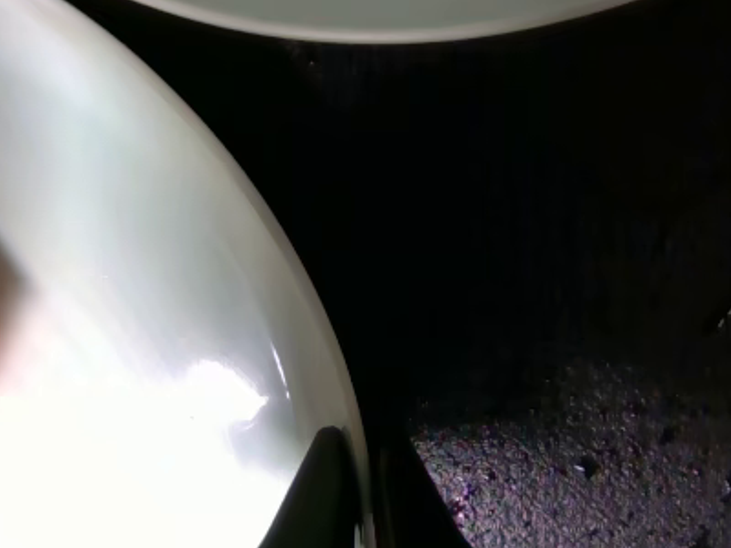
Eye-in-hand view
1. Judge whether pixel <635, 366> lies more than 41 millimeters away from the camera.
yes
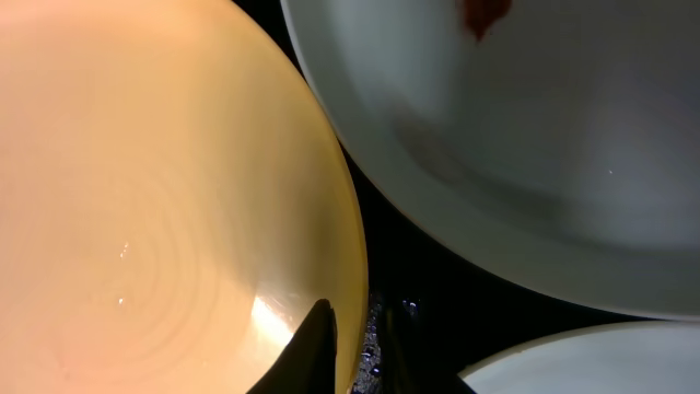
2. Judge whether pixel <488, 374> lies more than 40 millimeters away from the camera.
yes
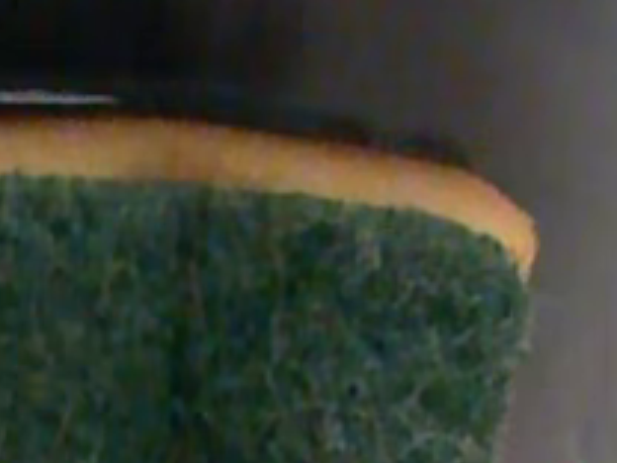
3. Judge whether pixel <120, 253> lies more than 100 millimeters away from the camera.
no
